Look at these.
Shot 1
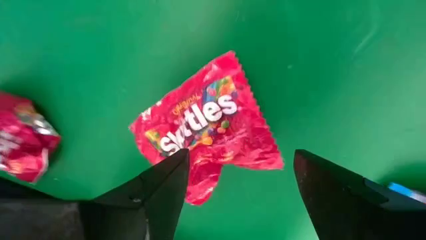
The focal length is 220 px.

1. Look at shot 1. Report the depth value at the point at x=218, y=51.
The image puts the point at x=218, y=51 at a depth of 11.7 cm.
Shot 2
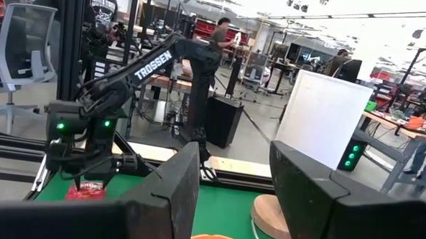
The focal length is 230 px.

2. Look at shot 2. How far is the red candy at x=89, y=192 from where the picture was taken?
The camera's distance to the red candy at x=89, y=192 comes out to 54.6 cm.
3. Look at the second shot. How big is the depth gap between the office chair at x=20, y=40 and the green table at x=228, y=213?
The office chair at x=20, y=40 is more remote from the camera than the green table at x=228, y=213 by 109.0 cm.
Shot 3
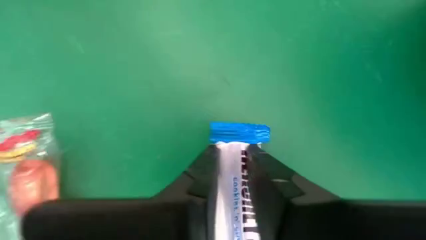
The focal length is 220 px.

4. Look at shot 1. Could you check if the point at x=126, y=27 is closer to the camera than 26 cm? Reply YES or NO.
YES
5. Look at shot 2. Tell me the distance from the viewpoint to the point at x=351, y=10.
The point at x=351, y=10 appears at a camera distance of 431.9 cm.
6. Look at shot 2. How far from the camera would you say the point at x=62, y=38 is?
The distance from the camera to the point at x=62, y=38 is 51.5 cm.
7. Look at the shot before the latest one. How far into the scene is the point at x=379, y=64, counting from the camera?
Looking through the camera, the point at x=379, y=64 is about 414.7 cm away.
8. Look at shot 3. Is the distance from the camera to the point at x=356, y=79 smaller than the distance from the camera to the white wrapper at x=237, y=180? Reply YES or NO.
NO
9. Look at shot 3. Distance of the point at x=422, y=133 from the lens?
The distance from the camera to the point at x=422, y=133 is 12.8 cm.
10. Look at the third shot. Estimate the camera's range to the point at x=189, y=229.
Along the camera's viewing axis, the point at x=189, y=229 is 3.7 cm out.
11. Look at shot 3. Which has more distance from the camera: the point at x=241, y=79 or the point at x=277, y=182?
Comparing the point at x=241, y=79 and the point at x=277, y=182, the more distant object is the point at x=241, y=79.
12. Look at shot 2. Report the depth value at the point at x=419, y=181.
The camera's distance to the point at x=419, y=181 comes out to 296.7 cm.
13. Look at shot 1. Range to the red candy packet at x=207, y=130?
The camera depth at the red candy packet at x=207, y=130 is 11.7 cm.
